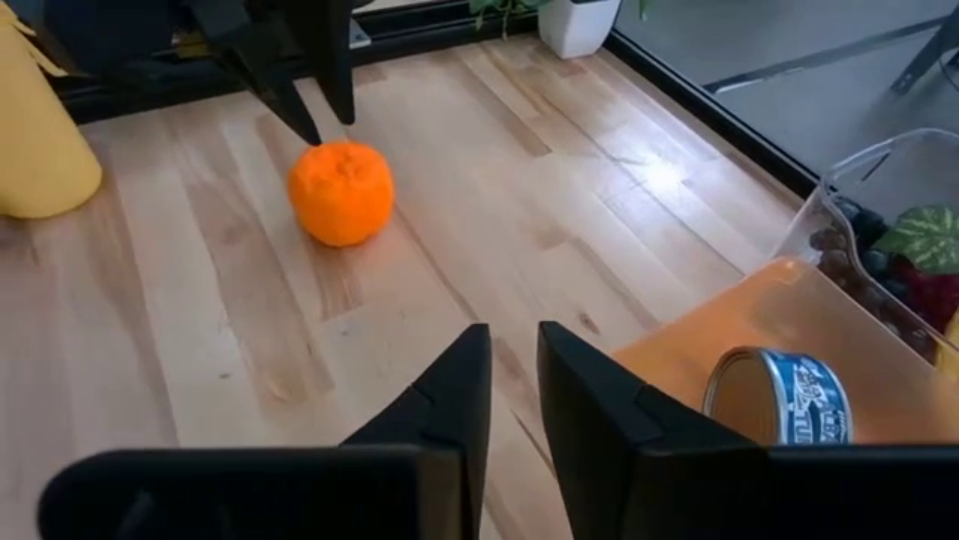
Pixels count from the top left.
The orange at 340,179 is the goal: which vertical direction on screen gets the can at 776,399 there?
Up.
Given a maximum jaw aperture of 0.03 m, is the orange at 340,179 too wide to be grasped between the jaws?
Yep.
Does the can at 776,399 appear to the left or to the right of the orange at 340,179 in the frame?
Right.
